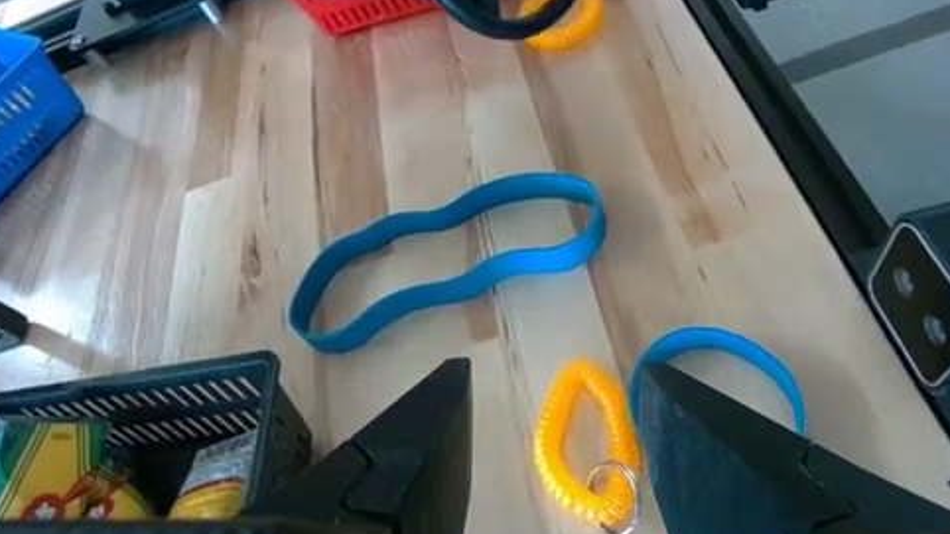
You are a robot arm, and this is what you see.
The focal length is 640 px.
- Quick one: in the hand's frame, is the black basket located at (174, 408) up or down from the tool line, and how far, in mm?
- The up/down offset of the black basket located at (174, 408) from the tool axis, in the gripper's frame, is 80 millimetres down.
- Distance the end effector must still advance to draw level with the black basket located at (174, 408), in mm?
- The remaining forward travel before the fingers are even with the black basket located at (174, 408) is 132 millimetres.
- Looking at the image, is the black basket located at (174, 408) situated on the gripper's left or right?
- With respect to the fingers, the black basket located at (174, 408) is located on the left.
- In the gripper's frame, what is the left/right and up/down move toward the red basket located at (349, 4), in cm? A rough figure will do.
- Aligning the claw with the red basket located at (349, 4) in the tool frame takes 11 centimetres to the left and 9 centimetres up.
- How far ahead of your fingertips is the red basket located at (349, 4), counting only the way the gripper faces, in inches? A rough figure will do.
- Along the tool axis, the red basket located at (349, 4) sits beyond the tool tip by 14 inches.
